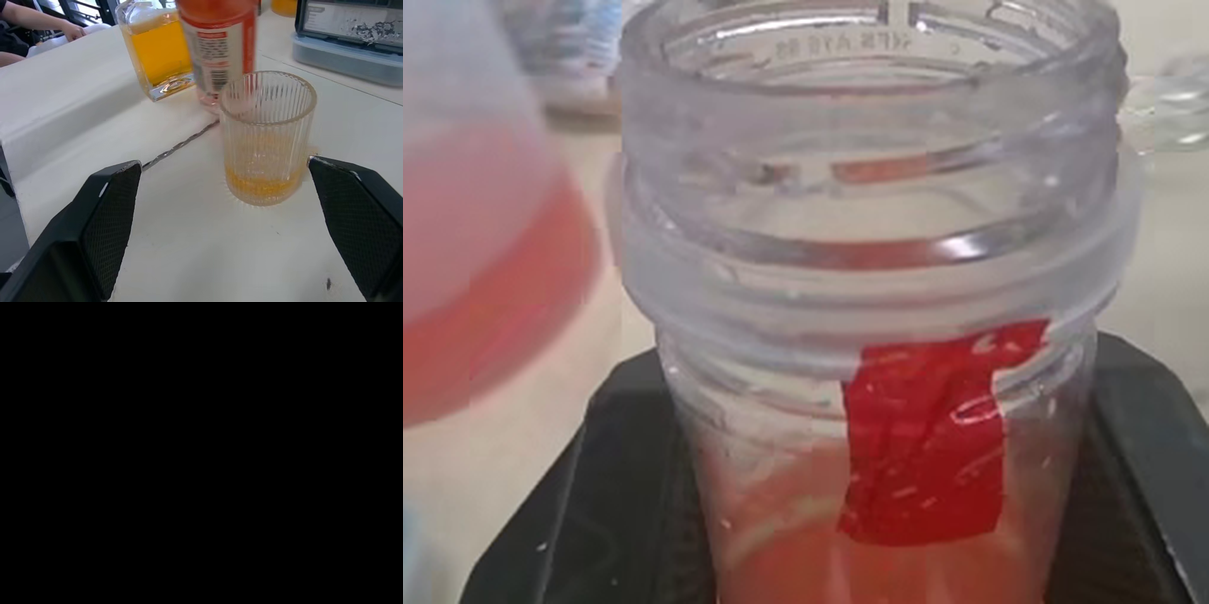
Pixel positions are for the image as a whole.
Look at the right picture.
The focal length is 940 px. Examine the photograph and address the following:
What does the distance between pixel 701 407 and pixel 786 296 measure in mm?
13

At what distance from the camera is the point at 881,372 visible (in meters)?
0.06

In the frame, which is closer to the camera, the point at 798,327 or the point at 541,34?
the point at 798,327

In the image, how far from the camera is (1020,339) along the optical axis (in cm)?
6.0

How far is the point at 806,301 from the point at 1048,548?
3.0 cm

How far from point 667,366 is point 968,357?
0.88 inches

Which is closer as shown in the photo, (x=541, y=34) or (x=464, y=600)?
(x=464, y=600)

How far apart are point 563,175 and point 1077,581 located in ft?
1.19

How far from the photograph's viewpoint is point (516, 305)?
0.38 metres

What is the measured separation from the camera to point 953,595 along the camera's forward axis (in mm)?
68

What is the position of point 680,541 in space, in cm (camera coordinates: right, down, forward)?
(-0.9, 1.6, 6.5)

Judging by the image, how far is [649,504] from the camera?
0.207 ft

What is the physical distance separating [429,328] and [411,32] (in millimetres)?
115

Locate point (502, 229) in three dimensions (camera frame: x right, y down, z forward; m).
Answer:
(-0.122, -0.029, 0.369)

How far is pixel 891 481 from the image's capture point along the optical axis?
0.204 ft

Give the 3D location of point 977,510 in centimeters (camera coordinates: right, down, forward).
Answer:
(1.2, 1.4, 6.4)

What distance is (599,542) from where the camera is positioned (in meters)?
0.06

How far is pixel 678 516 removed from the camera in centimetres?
6.5

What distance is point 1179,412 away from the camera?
0.07 m

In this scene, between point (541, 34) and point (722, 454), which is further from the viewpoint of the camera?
point (541, 34)

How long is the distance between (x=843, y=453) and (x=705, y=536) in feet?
0.06
